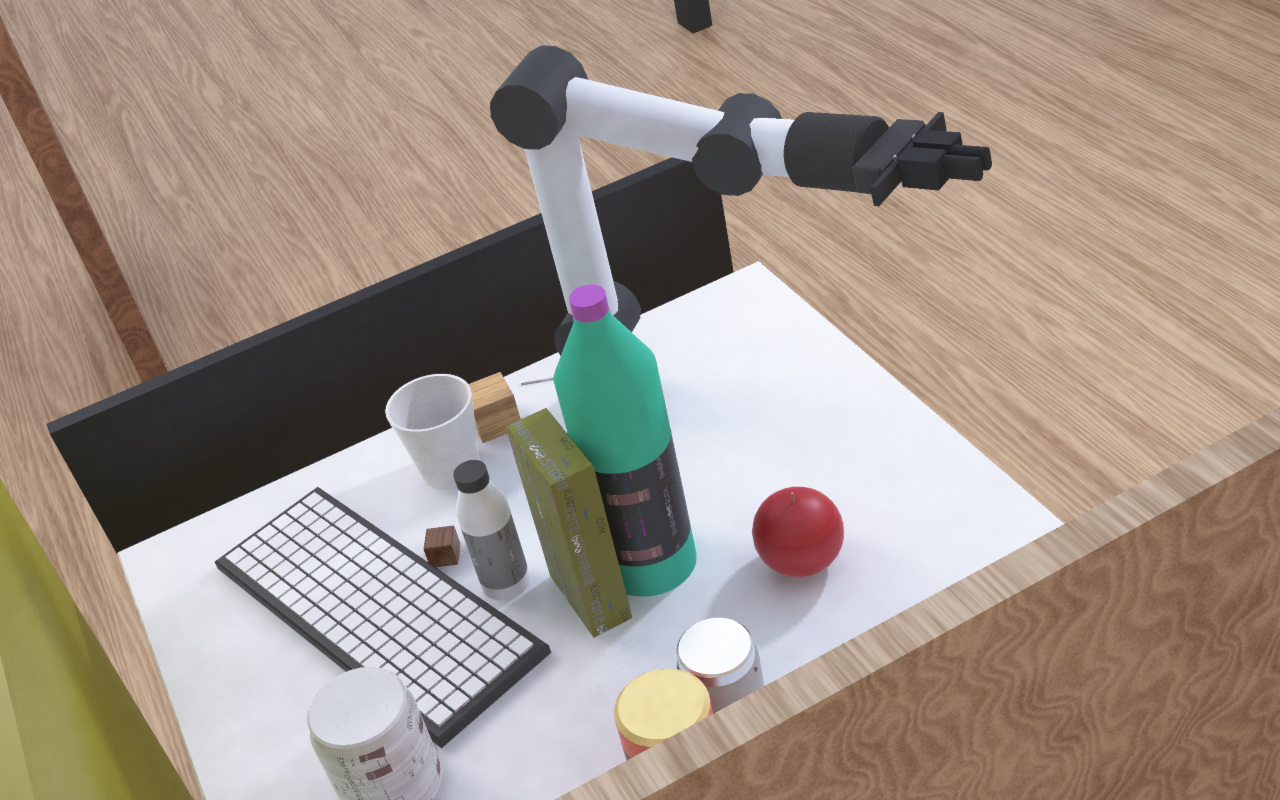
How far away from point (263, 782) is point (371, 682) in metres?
0.167

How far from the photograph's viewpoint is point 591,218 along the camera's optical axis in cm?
144.3

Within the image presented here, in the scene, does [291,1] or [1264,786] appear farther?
[291,1]

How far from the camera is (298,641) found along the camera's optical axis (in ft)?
4.638

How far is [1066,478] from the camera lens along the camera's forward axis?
2274mm

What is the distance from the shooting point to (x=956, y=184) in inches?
114.99

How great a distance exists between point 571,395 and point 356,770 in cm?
34.2

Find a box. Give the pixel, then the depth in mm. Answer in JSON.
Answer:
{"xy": [570, 520], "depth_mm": 1265}

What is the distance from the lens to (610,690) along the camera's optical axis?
130.6 cm

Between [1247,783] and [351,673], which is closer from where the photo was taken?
[1247,783]

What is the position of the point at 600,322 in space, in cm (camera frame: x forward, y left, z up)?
(122.0, 3.2, 6.2)

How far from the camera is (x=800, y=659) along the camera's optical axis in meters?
1.296

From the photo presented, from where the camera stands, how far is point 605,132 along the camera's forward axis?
1.368 metres

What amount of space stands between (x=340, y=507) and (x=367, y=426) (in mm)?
224

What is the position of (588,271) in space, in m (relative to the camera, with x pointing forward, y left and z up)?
(1.468, 0.050, 0.125)

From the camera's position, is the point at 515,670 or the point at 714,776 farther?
the point at 515,670

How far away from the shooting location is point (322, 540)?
1494 millimetres

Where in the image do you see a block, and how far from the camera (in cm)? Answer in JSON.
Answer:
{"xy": [493, 407], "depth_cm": 156.6}

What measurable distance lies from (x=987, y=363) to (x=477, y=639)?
4.546 feet
